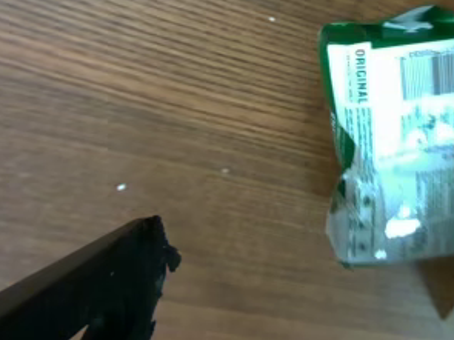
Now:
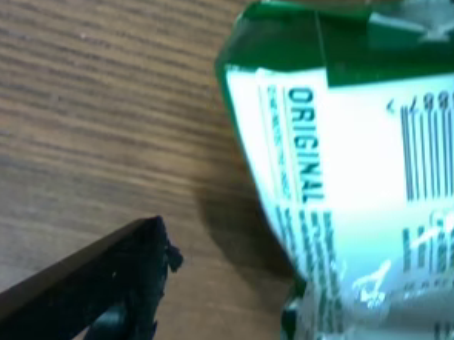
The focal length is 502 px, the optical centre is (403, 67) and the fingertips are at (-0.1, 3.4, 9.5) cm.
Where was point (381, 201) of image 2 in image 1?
[392, 100]
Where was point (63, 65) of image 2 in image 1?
[218, 63]
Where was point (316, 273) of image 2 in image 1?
[362, 141]
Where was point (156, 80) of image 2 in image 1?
[265, 71]
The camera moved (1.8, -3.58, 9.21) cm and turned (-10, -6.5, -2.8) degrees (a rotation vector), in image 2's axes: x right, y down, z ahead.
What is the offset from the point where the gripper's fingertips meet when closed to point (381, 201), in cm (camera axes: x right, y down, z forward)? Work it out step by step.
Match in image 1: (392, 100)
Lens distortion: small
Without the rotation = (392, 100) rotated by (10, 6.5, 2.8) degrees = (450, 13)
Shift in y = 13 - 201 = -188 px
Pixels from centre = 13 - 67 = -54 px
Depth = (focal length * move down - pixels from centre * move ahead) / shift = (502 * (-3.58) - (-54) * 9.21) / (-188) = (-1797.16 - (-497.34)) / (-188) = -1299.82 / (-188) = 6.9 cm
Right of the camera = (x - centre x) * depth / focal length = (381 - 403) * 6.9 / 502 = -0.3 cm
Down from the camera = (y - centre y) * depth / focal length = (201 - 67) * 6.9 / 502 = 1.8 cm
Offset = (right, down, depth) - fingertips = (-0.3, 1.8, 6.9) - (-0.1, 3.4, 9.5) = (-0.2, -1.6, -2.6) cm
Between the fingers? no
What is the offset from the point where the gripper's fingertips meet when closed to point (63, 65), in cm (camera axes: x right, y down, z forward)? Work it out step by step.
Match in image 1: (218, 63)
Lens distortion: small
Without the rotation = (218, 63) rotated by (10, 6.5, 2.8) degrees = (280, -32)
Shift in x = 280 - 63 = 217 px
Pixels from centre = 280 - 403 = -123 px
Depth = (focal length * move right - pixels from centre * move ahead) / shift = (502 * 1.8 - (-123) * 9.21) / 217 = (903.6 - (-1132.83)) / 217 = 2036.43 / 217 = 9.4 cm
Right of the camera = (x - centre x) * depth / focal length = (63 - 403) * 9.4 / 502 = -6.4 cm
Down from the camera = (y - centre y) * depth / focal length = (65 - 67) * 9.4 / 502 = 0.0 cm
Offset = (right, down, depth) - fingertips = (-6.4, 0.0, 9.4) - (-0.1, 3.4, 9.5) = (-6.3, -3.4, -0.1) cm
Between the fingers? no
